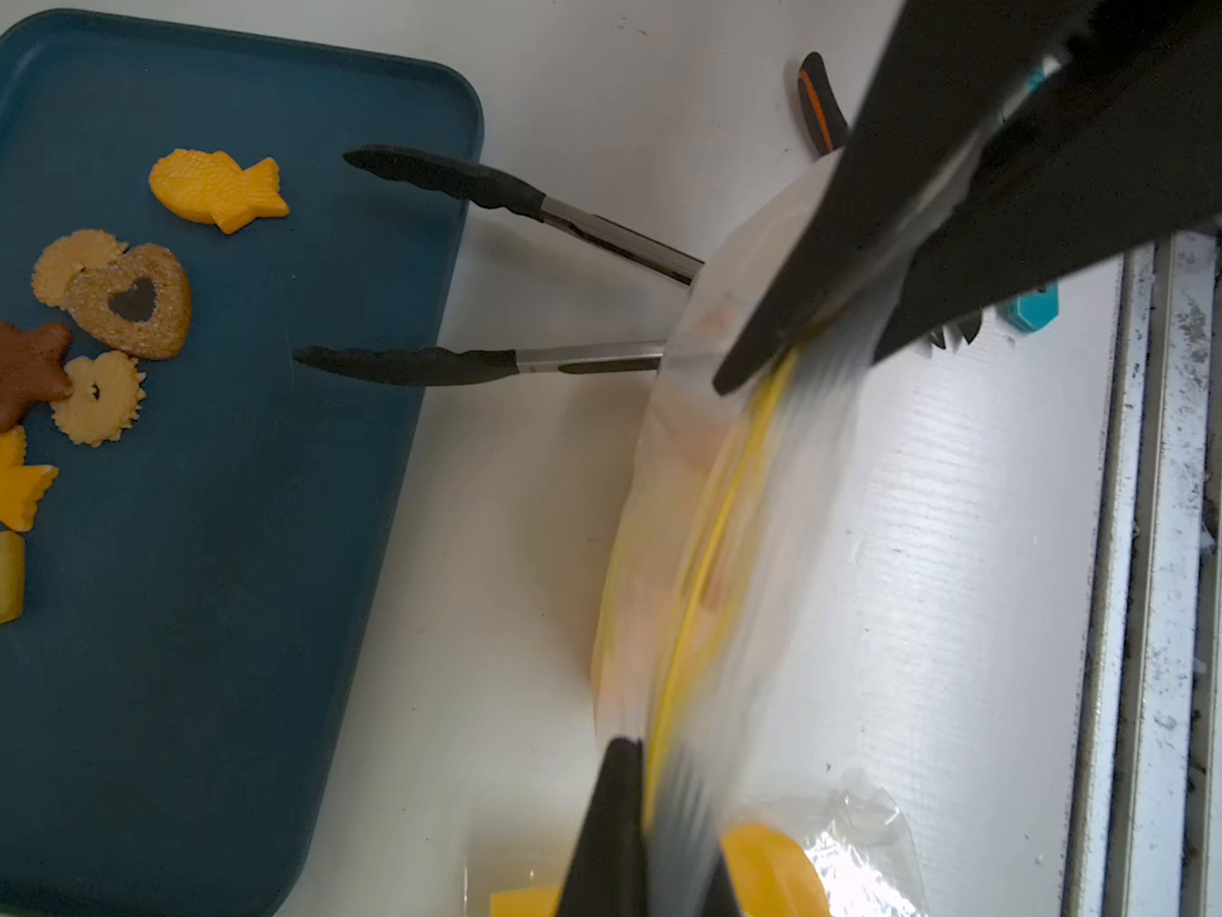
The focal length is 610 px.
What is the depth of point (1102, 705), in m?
0.257
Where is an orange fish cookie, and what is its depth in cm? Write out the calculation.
Location: (203, 184)
Endpoints: (215, 224), (224, 153)
Size in pixels = √((224 - 215)² + (224 - 153)²) = 72 px
Actual size ≈ 3.5 cm
Depth = focal length · actual size / size in pixels = 610 · 3.5 / 72 = 29.7 cm
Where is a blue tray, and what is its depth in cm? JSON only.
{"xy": [76, 764], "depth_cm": 25.0}
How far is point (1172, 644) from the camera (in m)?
0.261
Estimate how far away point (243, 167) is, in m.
0.308
